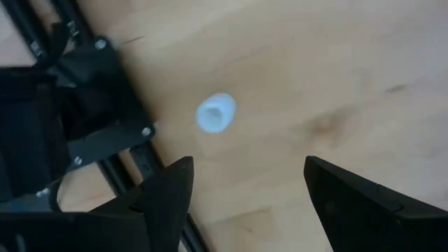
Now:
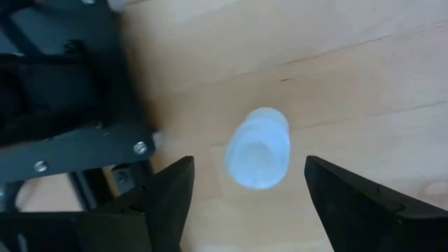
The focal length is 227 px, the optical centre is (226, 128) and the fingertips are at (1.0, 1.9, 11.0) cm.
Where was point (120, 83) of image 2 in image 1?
[127, 93]
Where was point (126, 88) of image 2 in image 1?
[131, 96]
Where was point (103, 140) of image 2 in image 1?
[120, 131]
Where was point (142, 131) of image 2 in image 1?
[145, 122]
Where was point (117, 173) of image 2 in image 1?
[133, 152]
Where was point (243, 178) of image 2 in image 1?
[213, 128]
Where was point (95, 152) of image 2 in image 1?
[115, 141]
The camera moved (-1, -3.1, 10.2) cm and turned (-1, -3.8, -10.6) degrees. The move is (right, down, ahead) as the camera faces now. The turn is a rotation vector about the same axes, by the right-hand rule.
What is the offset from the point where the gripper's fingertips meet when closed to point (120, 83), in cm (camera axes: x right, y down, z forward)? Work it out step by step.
Same point in image 1: (127, 93)
Lens distortion: small
Corrected for the turn = (127, 93) rotated by (1, 3.8, 10.6) degrees = (152, 74)
Disparity in x = 152 − 120 = 32 px
Pixels from centre = 152 − 226 = -74 px
Depth = (focal length × move right − pixels from centre × move ahead) / disparity = (227 × (-1) − (-74) × 10.2) / 32 = (-227 − (-754.8)) / 32 = 527.8 / 32 = 16.5 cm
Right of the camera = (x − centre x) × depth / focal length = (120 − 226) × 16.5 / 227 = -7.7 cm
Down from the camera = (y − centre y) × depth / focal length = (83 − 128) × 16.5 / 227 = -3.3 cm
From the fingertips = (right, down, depth) − fingertips = (-7.7, -3.3, 16.5) − (1.0, 1.9, 11.0) = (-8.7, -5.2, 5.5) cm
Would closing now pinch that exact spot? no
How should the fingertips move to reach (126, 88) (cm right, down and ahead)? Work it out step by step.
Same point in image 1: (131, 96)
Lens distortion: small
Corrected for the turn = (131, 96) rotated by (1, 3.8, 10.6) degrees = (156, 78)
Disparity in x = 156 − 126 = 30 px
Pixels from centre = 156 − 226 = -70 px
Depth = (focal length × move right − pixels from centre × move ahead) / disparity = (227 × (-1) − (-70) × 10.2) / 30 = (-227 − (-714)) / 30 = 487 / 30 = 16.2 cm
Right of the camera = (x − centre x) × depth / focal length = (126 − 226) × 16.2 / 227 = -7.1 cm
Down from the camera = (y − centre y) × depth / focal length = (88 − 128) × 16.2 / 227 = -2.9 cm
From the fingertips = (right, down, depth) − fingertips = (-7.1, -2.9, 16.2) − (1.0, 1.9, 11.0) = (-8.1, -4.8, 5.2) cm
Would closing now pinch that exact spot? no
